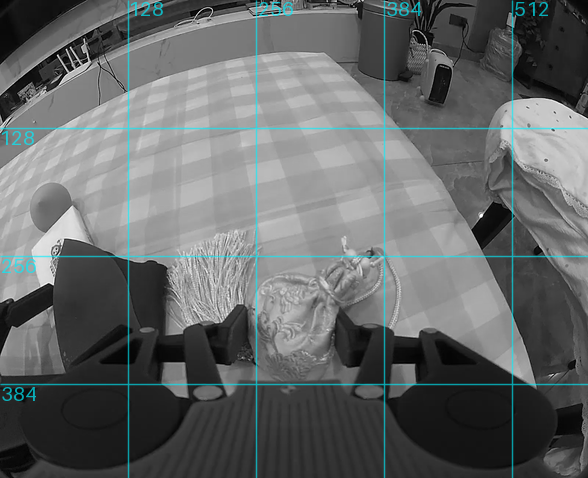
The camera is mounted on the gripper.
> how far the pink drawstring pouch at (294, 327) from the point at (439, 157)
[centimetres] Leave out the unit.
87.5
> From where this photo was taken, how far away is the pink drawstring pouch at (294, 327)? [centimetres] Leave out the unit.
11.5
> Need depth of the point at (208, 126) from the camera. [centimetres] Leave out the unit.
26.0
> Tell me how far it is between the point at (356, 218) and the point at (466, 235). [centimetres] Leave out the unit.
9.0
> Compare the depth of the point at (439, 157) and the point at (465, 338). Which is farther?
point at (439, 157)
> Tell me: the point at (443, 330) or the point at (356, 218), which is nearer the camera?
point at (443, 330)
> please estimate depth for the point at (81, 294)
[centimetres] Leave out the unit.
14.9
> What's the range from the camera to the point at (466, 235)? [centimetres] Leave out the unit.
18.0
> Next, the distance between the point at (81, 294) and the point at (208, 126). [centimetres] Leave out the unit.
20.1
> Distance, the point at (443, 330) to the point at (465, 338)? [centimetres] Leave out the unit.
1.8
